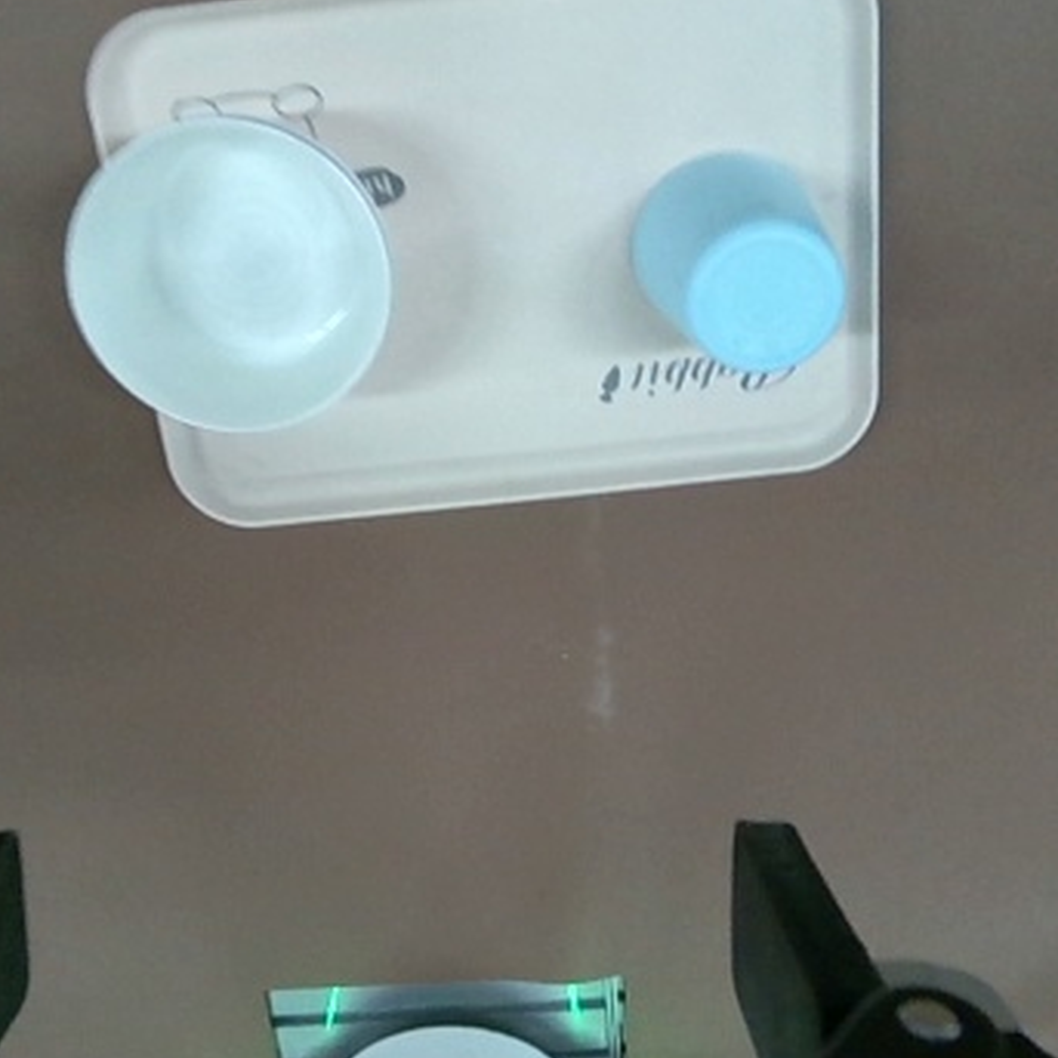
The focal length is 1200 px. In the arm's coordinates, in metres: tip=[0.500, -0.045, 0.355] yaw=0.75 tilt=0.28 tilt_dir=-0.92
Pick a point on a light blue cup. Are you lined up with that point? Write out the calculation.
Light blue cup: pixel (735, 260)
Going straight down, the gripper lands at: (456, 241)
Gap right in the image: about 0.096 m
Gap up in the image: about 0.016 m
Image right, in the arm's axes = (cos(yaw), sin(yaw)) = (cos(0.75), sin(0.75)) = (0.732, 0.682)
Image up, in the arm's axes = (-sin(yaw), cos(yaw)) = (-0.682, 0.732)
Move = gap right * image right + gap up * image up = 0.096 * (0.732, 0.682) + 0.016 * (-0.682, 0.732) = (0.059, 0.077) m
Target = tip + move = (0.500, -0.045) + (0.059, 0.077) = (0.559, 0.032) m
Length of the move = sqrt(0.059^2 + 0.077^2) = 0.097 m
Lined up (within 0.02 m)? 0.097 >= 0.02, so no
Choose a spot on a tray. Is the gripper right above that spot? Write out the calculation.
Tray: pixel (516, 97)
Going straight down, the gripper lands at: (456, 241)
Gap right in the image: about 0.026 m
Gap up in the image: about 0.058 m
Image right, in the arm's axes = (cos(yaw), sin(yaw)) = (cos(0.75), sin(0.75)) = (0.732, 0.682)
Image up, in the arm's axes = (-sin(yaw), cos(yaw)) = (-0.682, 0.732)
Move = gap right * image right + gap up * image up = 0.026 * (0.732, 0.682) + 0.058 * (-0.682, 0.732) = (-0.021, 0.060) m
Target = tip + move = (0.500, -0.045) + (-0.021, 0.060) = (0.479, 0.015) m
Length of the move = sqrt((-0.021)^2 + 0.060^2) = 0.064 m
Lined up (within 0.02 m)? 0.064 >= 0.02, so no
